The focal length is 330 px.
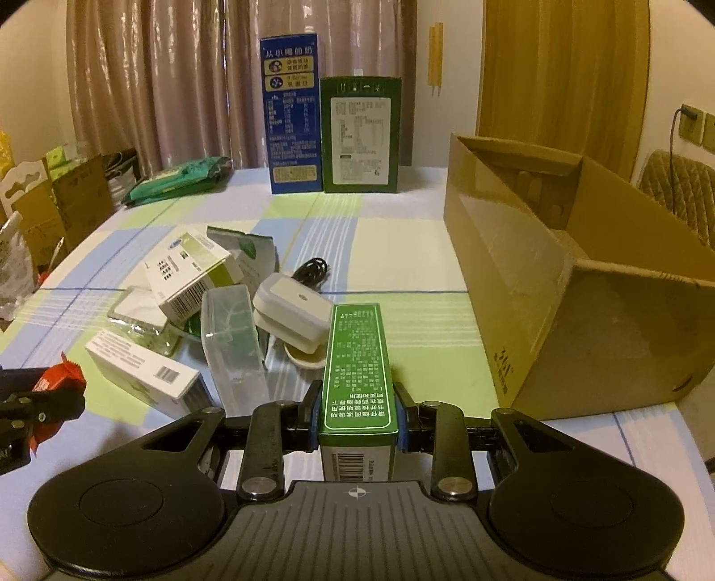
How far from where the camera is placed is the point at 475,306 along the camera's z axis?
29.6cm

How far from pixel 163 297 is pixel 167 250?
98 millimetres

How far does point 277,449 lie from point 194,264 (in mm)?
226

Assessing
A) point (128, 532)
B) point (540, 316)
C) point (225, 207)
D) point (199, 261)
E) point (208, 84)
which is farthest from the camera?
point (208, 84)

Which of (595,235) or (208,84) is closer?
(595,235)

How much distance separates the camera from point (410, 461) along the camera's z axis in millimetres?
175

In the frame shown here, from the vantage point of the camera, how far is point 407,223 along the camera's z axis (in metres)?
0.452

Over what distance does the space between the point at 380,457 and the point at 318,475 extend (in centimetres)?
9.3

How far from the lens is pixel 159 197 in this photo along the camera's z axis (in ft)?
1.856

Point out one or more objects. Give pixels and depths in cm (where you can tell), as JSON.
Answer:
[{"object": "dark green box", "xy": [360, 134], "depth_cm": 48.0}, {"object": "tall blue milk carton", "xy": [293, 116], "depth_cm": 46.6}, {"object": "coiled black cable", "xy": [313, 271]}, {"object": "clear case", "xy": [233, 344]}, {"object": "white clamshell gadget", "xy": [293, 313], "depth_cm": 23.1}, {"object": "open cardboard box", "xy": [577, 286], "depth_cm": 13.4}]

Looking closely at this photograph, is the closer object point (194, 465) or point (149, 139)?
point (194, 465)

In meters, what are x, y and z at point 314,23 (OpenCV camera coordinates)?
(-0.175, -1.209, 1.023)

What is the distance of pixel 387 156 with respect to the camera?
1.650 ft

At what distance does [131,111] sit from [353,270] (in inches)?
63.54

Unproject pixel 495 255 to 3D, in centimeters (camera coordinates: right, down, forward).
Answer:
(10.6, -4.1, 23.7)

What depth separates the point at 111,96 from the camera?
1.106 metres

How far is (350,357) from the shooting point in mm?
136

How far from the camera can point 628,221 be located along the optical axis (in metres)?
0.291
